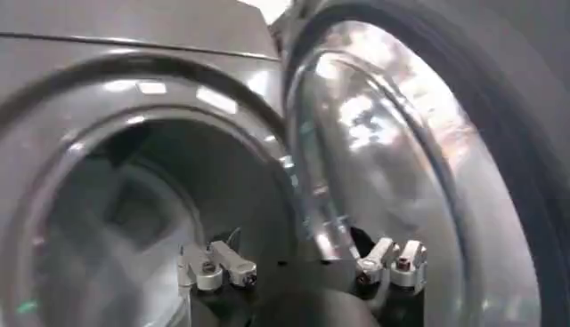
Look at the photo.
> what depth is point (58, 45) at
Report lengths in metres. Tell me briefly.
Looks like 0.355 metres.
> How far does point (242, 139) lie from the point of view of this shot (metres)? Tell me briefly.
Roughly 0.539 metres from the viewpoint.
> please estimate depth for point (238, 55)
Report lengths in metres. Tell me briefly.
Roughly 0.578 metres.
> From where the camera sits, does point (72, 55) lie nearer than point (198, 26)? Answer yes or no.
Yes
